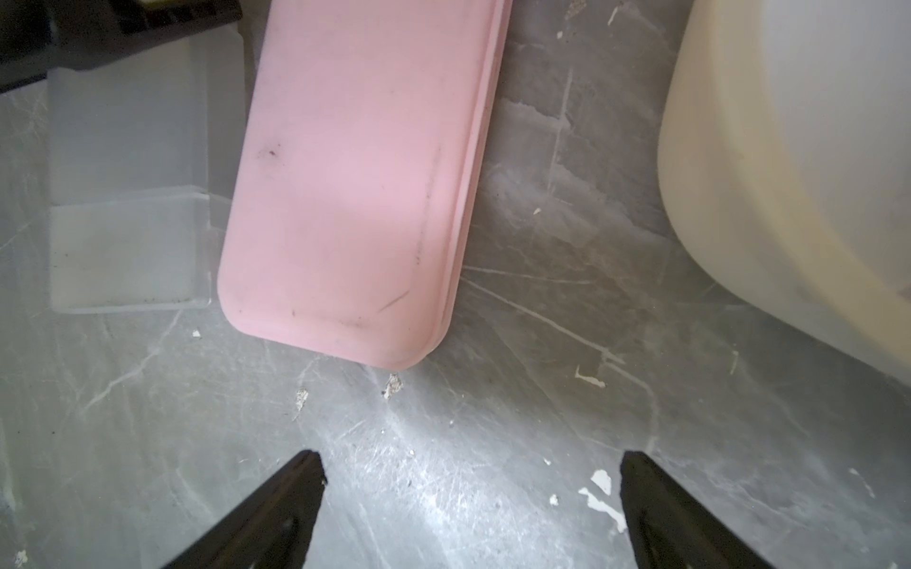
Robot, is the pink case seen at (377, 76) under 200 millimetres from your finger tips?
yes
